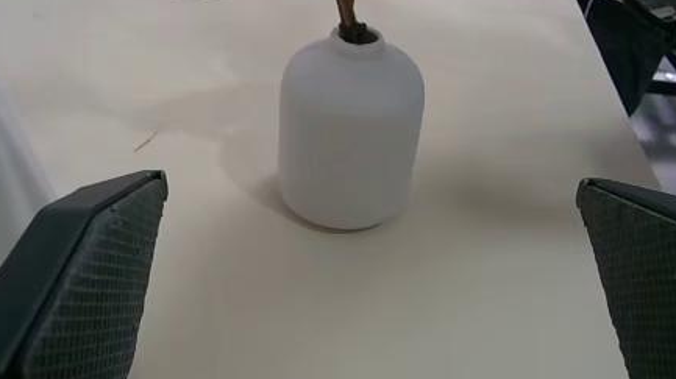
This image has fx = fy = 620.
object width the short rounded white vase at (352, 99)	0.066 m
